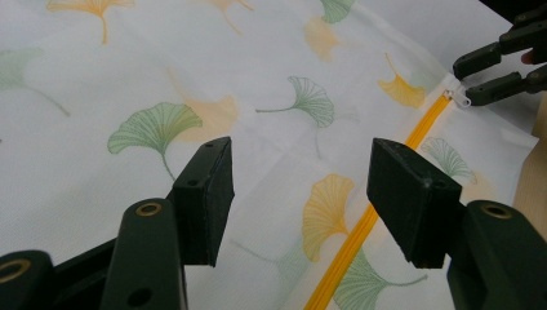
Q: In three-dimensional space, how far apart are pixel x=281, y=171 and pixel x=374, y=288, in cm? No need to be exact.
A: My estimate is 9 cm.
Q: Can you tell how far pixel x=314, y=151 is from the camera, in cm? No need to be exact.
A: Roughly 20 cm.
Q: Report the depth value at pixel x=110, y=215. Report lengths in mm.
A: It's roughly 148 mm from the lens.
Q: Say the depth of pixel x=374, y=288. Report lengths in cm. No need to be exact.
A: Close to 17 cm.
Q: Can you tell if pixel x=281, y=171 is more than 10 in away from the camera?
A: No.
